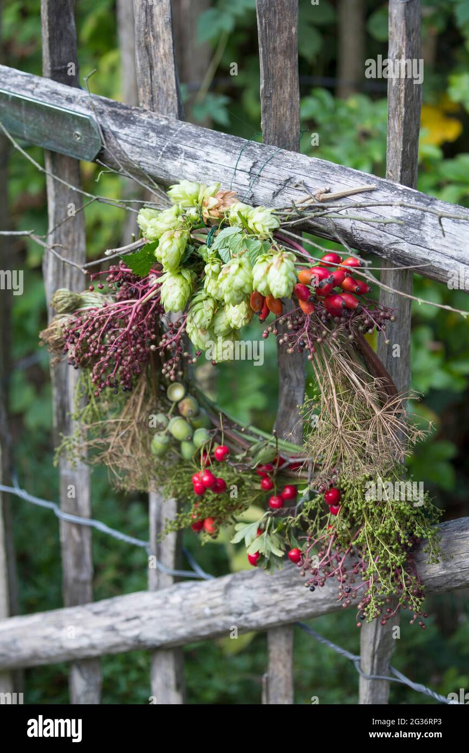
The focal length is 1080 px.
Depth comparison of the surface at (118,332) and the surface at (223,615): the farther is the surface at (223,615).
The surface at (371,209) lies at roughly 0.854 metres from the camera.
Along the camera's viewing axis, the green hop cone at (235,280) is 0.816 metres out.
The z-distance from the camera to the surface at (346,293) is 0.835 metres.
